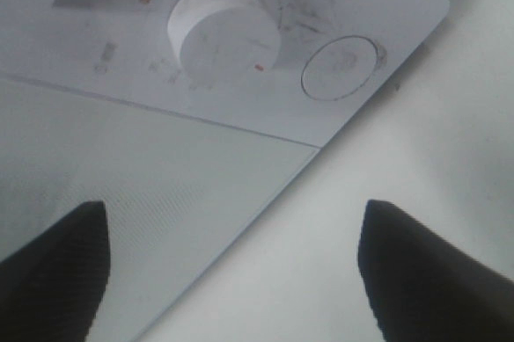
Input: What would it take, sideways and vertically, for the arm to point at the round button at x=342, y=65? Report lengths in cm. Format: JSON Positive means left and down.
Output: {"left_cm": -4.9, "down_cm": -2.6}
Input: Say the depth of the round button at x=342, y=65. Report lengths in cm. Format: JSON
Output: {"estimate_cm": 19.1}
